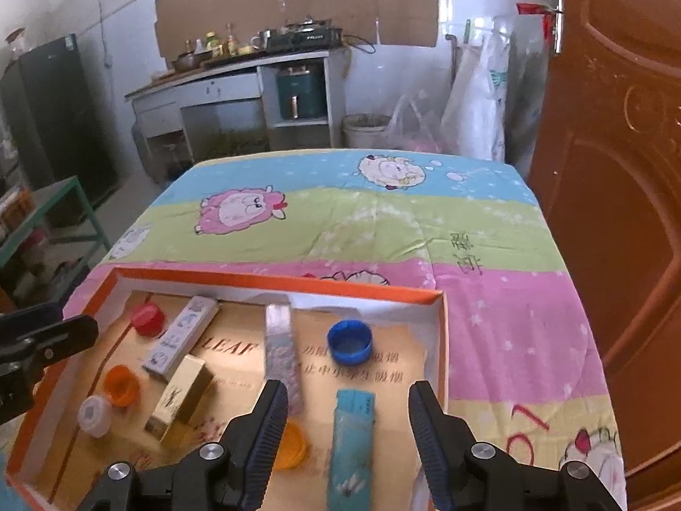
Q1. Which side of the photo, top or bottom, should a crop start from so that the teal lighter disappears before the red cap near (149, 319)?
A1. bottom

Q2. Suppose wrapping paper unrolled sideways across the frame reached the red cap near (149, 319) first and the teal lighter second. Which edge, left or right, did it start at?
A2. left

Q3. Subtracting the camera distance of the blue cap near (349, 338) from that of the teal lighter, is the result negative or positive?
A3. negative

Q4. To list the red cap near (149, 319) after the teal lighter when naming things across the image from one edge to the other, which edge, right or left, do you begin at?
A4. right

